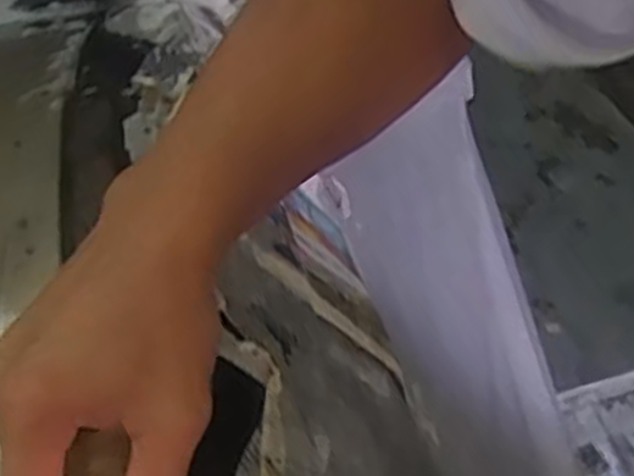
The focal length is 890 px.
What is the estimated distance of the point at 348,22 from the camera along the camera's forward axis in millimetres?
377

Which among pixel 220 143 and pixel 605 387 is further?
pixel 605 387

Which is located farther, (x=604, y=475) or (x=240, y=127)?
(x=604, y=475)

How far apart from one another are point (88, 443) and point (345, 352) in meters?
0.274

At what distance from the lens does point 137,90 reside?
660 millimetres

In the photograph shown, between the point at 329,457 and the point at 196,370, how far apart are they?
5.23 inches

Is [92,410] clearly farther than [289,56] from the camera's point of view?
No

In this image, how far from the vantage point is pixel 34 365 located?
12.28 inches

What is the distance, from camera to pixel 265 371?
441 mm

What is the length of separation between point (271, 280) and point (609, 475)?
3.263 ft

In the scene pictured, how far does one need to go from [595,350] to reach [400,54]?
7.067ft

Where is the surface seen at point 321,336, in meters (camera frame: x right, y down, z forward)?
(0.002, 0.061, 0.551)

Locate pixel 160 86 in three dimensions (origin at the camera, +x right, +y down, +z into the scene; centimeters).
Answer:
(-11.6, -11.1, 65.5)

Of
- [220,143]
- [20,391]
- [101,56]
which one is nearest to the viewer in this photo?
[20,391]

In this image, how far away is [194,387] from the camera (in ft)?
1.088

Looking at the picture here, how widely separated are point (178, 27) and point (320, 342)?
1.047 ft

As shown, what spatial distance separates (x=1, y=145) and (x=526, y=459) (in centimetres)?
58.8

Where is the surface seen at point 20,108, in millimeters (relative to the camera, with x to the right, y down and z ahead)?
(-228, -99, 677)

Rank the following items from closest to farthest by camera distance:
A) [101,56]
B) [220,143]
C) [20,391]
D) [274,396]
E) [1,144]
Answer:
[20,391] → [220,143] → [274,396] → [1,144] → [101,56]

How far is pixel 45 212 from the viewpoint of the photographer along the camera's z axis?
1.801 ft

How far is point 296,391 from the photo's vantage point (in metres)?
0.457

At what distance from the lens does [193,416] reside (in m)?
0.331

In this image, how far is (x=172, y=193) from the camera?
0.346 metres
